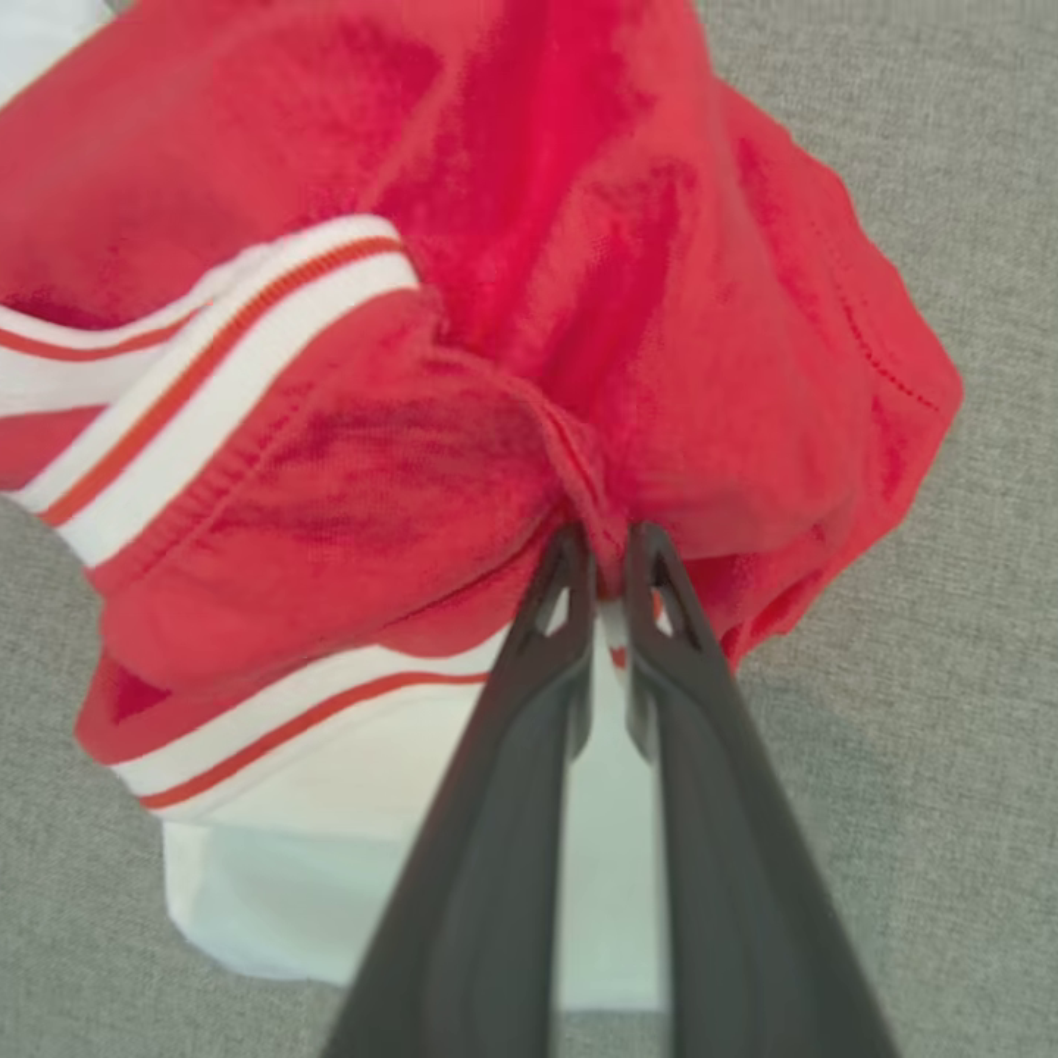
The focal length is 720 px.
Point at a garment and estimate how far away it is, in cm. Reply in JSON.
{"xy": [376, 284], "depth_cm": 10.6}
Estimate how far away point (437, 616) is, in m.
0.129
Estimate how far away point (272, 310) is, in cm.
10.5
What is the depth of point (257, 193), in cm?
11.5
